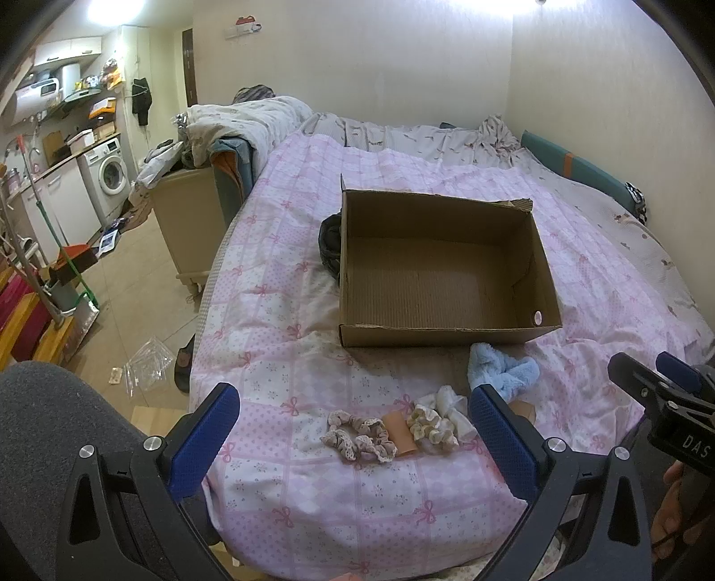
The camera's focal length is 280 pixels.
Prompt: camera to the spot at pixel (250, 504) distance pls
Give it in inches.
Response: 7.7 inches

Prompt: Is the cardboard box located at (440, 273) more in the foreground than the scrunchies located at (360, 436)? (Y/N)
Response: N

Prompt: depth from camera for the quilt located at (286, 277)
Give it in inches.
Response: 17.1 inches

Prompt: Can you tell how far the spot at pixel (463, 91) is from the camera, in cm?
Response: 131.6 centimetres

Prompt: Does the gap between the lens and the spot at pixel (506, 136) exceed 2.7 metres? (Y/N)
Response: N

